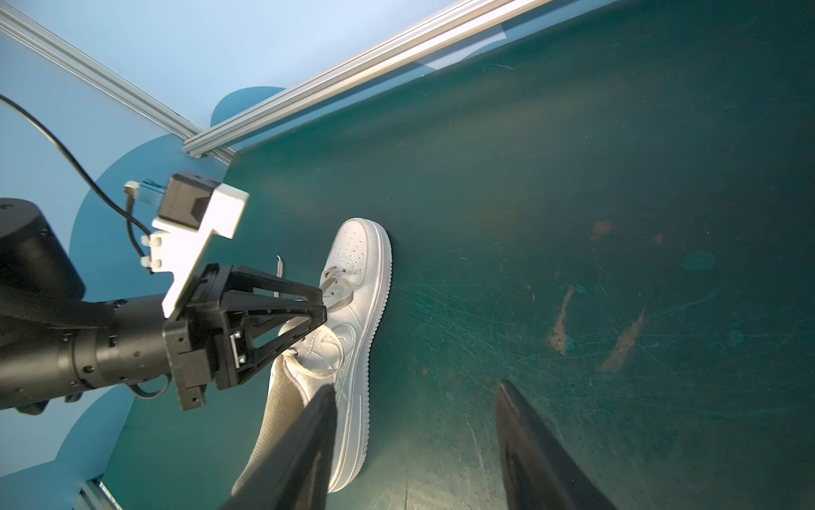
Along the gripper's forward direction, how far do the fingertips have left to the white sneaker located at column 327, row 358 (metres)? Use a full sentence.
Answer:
Along the tool axis, the white sneaker located at column 327, row 358 sits beyond the tool tip by 0.137 m.
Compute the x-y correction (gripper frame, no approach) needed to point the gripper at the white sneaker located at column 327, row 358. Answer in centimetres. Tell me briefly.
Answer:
It's 7.8 cm left and 14.1 cm down.
